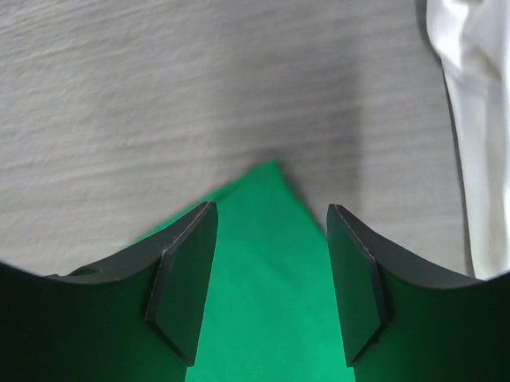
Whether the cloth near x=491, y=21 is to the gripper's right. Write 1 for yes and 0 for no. 1
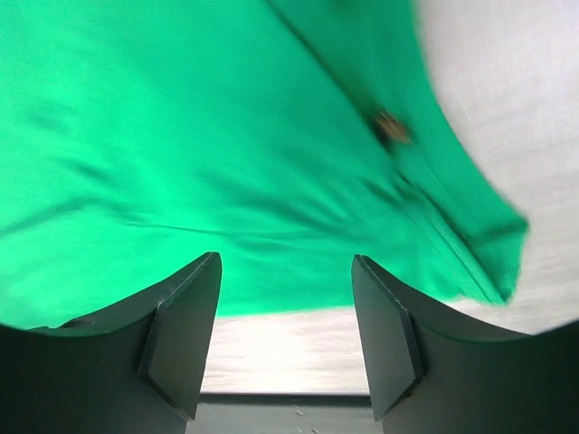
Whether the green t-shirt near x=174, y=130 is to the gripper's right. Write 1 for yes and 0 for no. 0
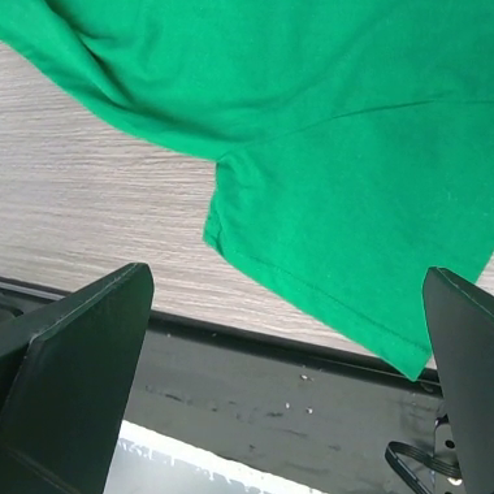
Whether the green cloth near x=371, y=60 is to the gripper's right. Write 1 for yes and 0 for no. 1
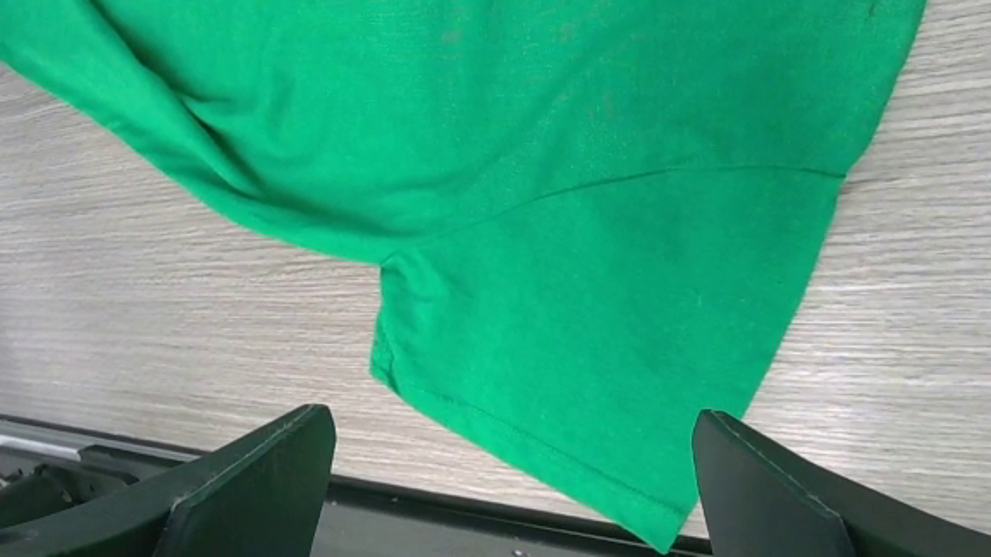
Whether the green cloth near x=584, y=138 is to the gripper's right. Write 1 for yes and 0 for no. 1
